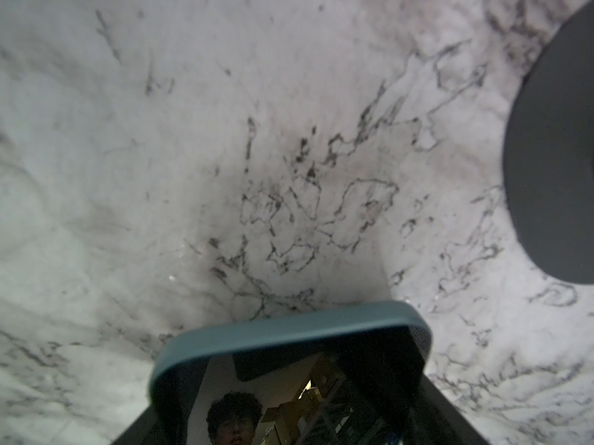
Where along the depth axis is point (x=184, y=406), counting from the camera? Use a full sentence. Looking through the camera, point (x=184, y=406) is about 64 millimeters away.
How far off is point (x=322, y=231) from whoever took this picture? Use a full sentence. Along the camera's viewing axis, point (x=322, y=231) is 77 millimeters out.
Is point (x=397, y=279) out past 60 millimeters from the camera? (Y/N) Y
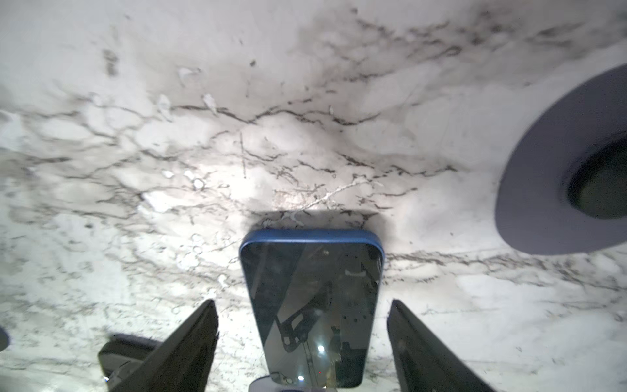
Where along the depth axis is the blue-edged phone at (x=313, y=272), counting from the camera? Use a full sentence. Looking through the camera, the blue-edged phone at (x=313, y=272) is about 116 millimeters away.
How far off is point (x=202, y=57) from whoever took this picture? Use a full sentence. Along the camera's viewing axis, point (x=202, y=57) is 81 millimeters out.
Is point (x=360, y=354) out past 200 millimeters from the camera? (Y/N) N
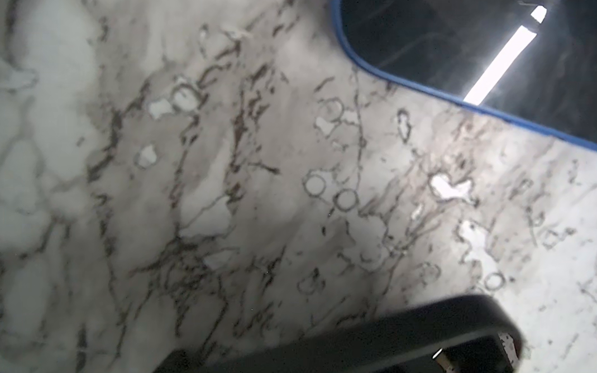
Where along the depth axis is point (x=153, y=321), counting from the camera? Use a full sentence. Looking through the camera, point (x=153, y=321) is about 87 millimeters away.
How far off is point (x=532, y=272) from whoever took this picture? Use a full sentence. Along the camera's viewing axis, point (x=532, y=272) is 93 millimeters out.
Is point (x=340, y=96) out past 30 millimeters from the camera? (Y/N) Y
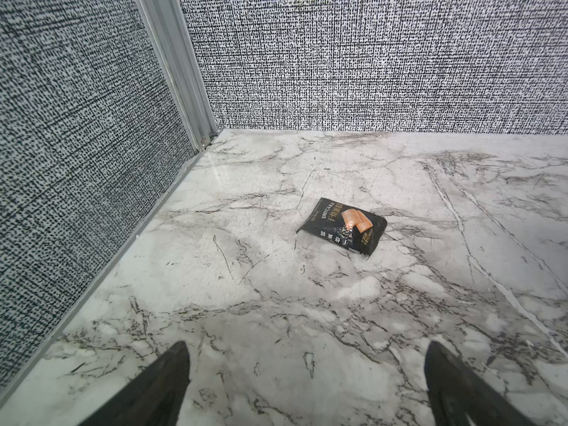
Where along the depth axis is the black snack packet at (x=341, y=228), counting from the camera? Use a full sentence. Looking through the camera, the black snack packet at (x=341, y=228) is about 224 millimeters away.
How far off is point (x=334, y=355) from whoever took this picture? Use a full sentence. Along the camera's viewing axis, point (x=334, y=355) is 168 millimeters out.
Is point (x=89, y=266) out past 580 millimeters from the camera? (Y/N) N
